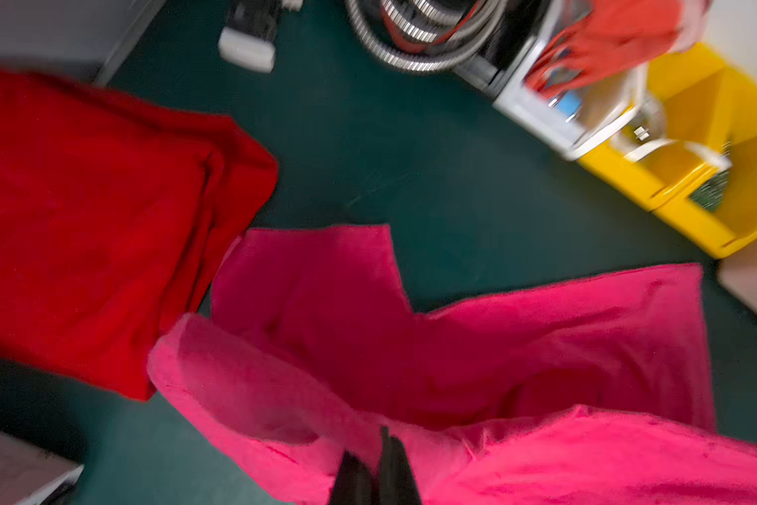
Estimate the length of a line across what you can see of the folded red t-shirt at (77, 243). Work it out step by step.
Physical size ≈ 23.1 cm
Edges: (47, 371), (115, 91)
Apparent size = √((115 − 47)² + (371 − 91)²) = 288 px
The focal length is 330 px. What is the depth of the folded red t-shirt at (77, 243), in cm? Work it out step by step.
Distance = focal length × physical size ÷ apparent size = 330 × 23.1 ÷ 288 = 26.5 cm
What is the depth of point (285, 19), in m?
0.359
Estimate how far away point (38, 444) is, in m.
0.268
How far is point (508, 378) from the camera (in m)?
0.362
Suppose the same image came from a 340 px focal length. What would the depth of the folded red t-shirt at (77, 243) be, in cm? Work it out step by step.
Distance = focal length × physical size ÷ apparent size = 340 × 23.1 ÷ 288 = 27.3 cm
